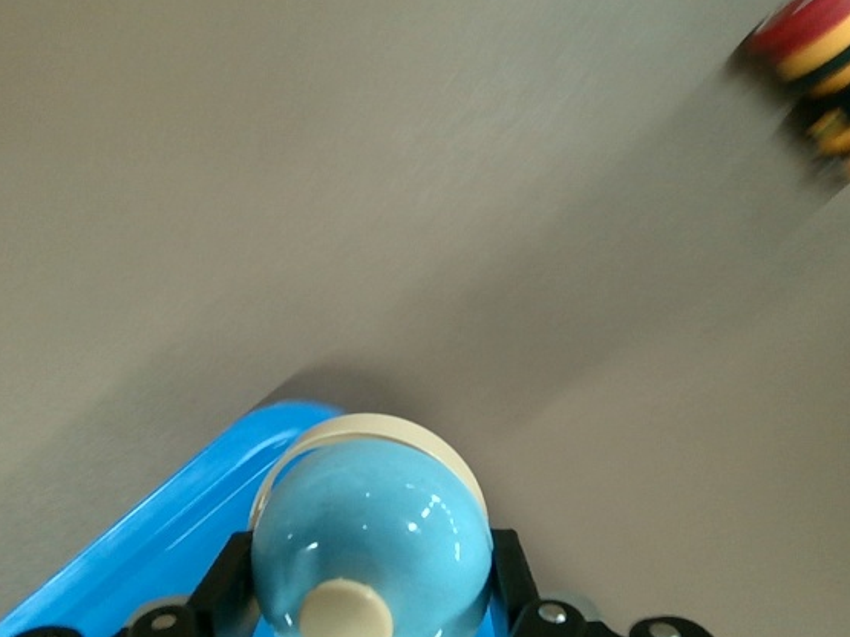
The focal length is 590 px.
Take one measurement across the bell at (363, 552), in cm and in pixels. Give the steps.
Actual size ~ 5.4 cm
Edge pixels: (251, 552), (492, 552)
Size in pixels = 492 - 251 = 241 px
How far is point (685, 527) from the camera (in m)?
0.281
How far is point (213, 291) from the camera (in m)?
0.253
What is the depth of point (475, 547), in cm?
13.2
